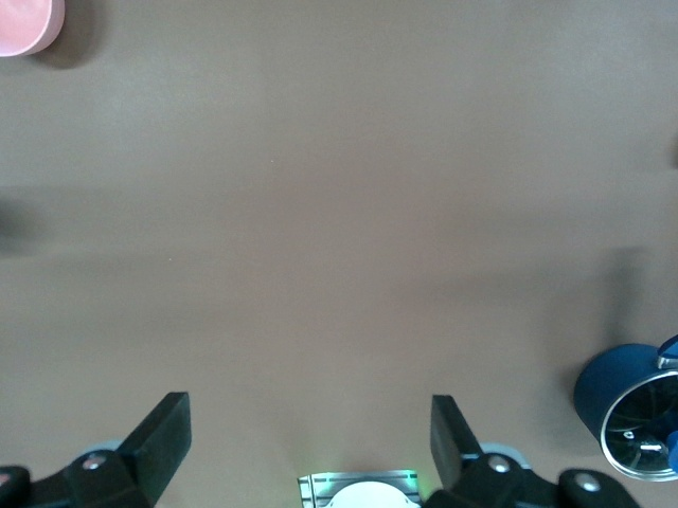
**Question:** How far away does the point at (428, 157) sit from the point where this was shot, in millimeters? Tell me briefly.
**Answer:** About 522 mm from the camera.

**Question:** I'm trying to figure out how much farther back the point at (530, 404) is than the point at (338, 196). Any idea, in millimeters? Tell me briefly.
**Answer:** Around 90 mm, I think.

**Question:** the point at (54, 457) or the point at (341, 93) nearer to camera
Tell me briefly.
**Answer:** The point at (341, 93) is closest.

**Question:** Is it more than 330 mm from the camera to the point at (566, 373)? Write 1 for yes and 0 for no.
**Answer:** 1

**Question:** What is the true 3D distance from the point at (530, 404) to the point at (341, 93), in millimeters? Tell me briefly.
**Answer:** They're about 535 mm apart.

